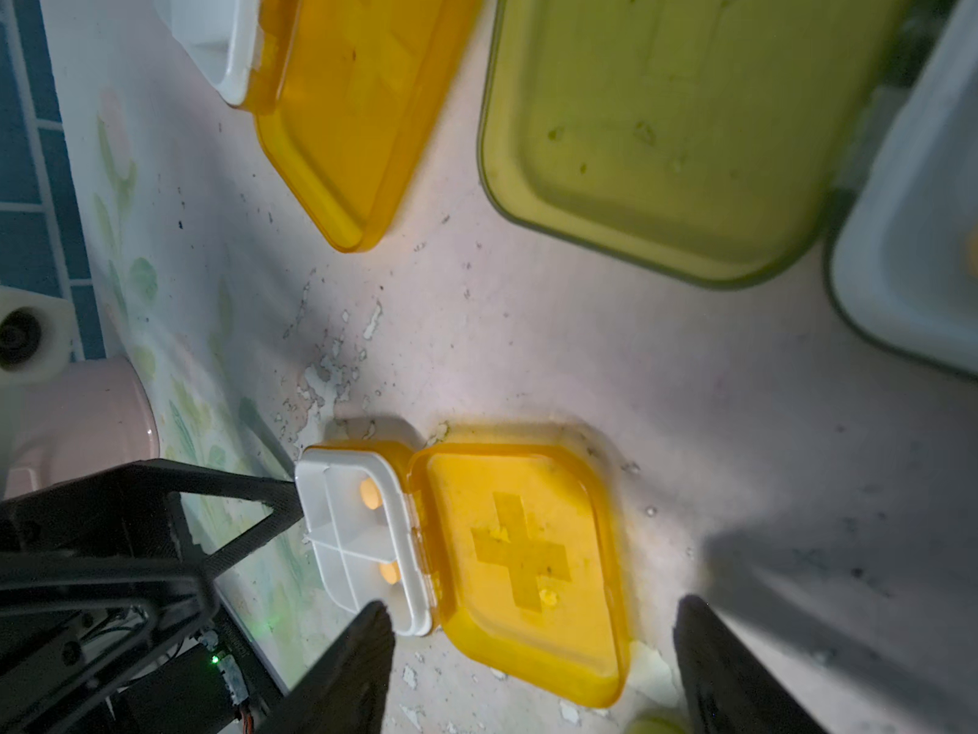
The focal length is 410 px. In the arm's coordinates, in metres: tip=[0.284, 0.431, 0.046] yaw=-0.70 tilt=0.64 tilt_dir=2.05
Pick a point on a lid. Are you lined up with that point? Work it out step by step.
Lid: pixel (527, 558)
Going straight down, the gripper lands at: (579, 547)
Offset right in the image ≈ -0.017 m
Offset up in the image ≈ -0.011 m
Image right, in the arm's axes = (cos(yaw), sin(yaw)) = (cos(-0.70), sin(-0.70)) = (0.765, -0.644)
Image up, in the arm's axes = (-sin(yaw), cos(yaw)) = (0.644, 0.765)
Move = offset right × image right + offset up × image up = -0.017 × (0.765, -0.644) + (-0.011) × (0.644, 0.765) = (-0.020, 0.003) m
Target = tip + move = (0.284, 0.431) + (-0.020, 0.003) = (0.264, 0.434) m
Length of the move = √((-0.020)² + 0.003²) = 0.02022 m
Lined up (within 0.02 m)? 0.02022 ≥ 0.02, so no
